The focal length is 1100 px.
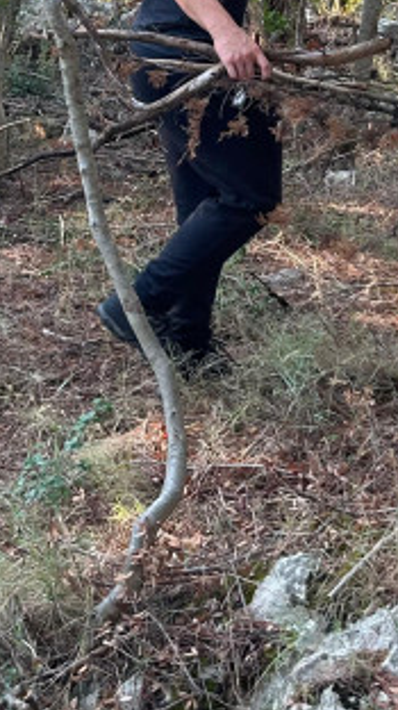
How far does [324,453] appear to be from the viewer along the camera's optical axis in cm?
317

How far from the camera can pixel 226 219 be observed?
131 inches

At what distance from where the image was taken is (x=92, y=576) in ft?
9.15

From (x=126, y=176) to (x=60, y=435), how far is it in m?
3.13

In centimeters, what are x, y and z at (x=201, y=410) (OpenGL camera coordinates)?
(1, -16, -350)

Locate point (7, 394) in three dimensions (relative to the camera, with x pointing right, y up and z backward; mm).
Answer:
(-662, -131, -3862)

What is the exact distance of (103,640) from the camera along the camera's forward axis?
8.66 feet

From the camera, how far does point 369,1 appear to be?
5.88 m

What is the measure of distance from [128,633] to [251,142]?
4.67 feet

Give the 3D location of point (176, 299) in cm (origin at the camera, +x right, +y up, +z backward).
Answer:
(-7, 18, -357)

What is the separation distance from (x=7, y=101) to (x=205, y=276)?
4.34 meters

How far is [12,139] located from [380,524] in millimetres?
4784

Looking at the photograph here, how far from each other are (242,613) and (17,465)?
1.08m

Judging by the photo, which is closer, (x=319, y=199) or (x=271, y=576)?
(x=271, y=576)

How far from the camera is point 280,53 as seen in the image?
2.82 metres

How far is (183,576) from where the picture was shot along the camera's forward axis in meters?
2.75

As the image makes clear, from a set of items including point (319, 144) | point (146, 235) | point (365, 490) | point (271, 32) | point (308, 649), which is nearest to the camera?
point (308, 649)

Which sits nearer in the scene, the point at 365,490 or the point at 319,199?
the point at 365,490

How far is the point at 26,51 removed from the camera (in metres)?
7.88

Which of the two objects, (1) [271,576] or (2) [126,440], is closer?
(1) [271,576]

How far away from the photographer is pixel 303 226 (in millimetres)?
5145

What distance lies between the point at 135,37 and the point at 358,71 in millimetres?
3875

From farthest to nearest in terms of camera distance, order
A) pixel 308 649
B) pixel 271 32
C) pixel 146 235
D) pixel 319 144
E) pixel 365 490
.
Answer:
pixel 319 144 > pixel 146 235 > pixel 271 32 > pixel 365 490 > pixel 308 649
